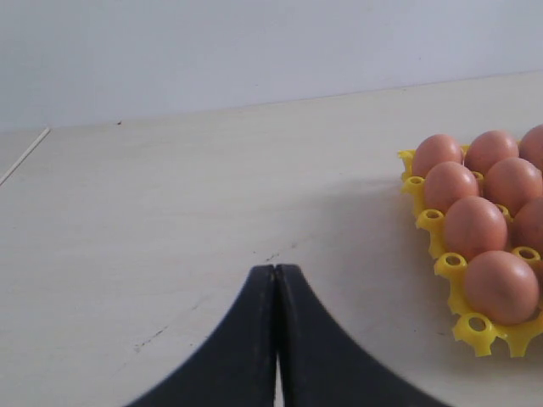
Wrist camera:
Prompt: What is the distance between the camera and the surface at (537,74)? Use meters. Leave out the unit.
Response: 0.649

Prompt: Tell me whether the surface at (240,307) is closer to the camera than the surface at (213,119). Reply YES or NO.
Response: YES

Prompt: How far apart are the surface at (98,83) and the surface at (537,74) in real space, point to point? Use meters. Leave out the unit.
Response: 0.672

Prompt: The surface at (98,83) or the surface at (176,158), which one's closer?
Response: surface at (176,158)

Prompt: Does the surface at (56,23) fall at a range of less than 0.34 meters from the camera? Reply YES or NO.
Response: NO

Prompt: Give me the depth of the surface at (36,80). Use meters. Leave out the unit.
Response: 0.639

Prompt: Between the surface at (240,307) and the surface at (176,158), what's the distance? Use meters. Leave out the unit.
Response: 0.479

